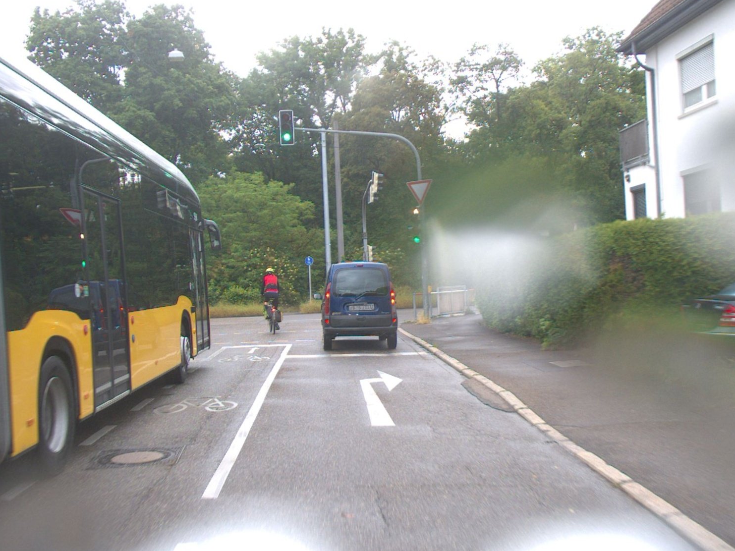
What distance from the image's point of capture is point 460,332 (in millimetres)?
20630

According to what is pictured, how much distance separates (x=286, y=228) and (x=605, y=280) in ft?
117

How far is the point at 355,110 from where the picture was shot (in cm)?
5195

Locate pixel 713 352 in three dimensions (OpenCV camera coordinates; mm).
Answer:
(4400, 926, 9995)

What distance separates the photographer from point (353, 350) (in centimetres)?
1702

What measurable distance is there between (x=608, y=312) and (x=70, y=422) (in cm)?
862

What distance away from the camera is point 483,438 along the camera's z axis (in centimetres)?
784

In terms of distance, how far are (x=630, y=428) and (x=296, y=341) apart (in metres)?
12.7

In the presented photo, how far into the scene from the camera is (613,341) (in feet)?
42.1

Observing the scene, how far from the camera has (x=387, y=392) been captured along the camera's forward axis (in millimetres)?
10708

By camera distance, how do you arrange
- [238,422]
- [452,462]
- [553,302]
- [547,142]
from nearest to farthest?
[452,462]
[238,422]
[553,302]
[547,142]

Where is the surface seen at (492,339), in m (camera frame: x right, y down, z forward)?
(2.83, 1.37, 17.92)

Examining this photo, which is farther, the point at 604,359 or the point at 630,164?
the point at 630,164

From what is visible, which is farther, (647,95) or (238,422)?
(647,95)

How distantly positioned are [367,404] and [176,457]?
3129 mm

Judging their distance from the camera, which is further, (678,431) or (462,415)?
(462,415)

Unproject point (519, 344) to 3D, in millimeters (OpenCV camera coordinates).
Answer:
(3105, 1353, 16260)

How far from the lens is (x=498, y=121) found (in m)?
75.5

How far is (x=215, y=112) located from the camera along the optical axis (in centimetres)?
4962

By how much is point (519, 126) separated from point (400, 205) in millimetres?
25713

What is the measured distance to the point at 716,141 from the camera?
18.6 m

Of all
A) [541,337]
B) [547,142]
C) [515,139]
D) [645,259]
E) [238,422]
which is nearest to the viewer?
[238,422]

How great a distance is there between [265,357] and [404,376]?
172 inches
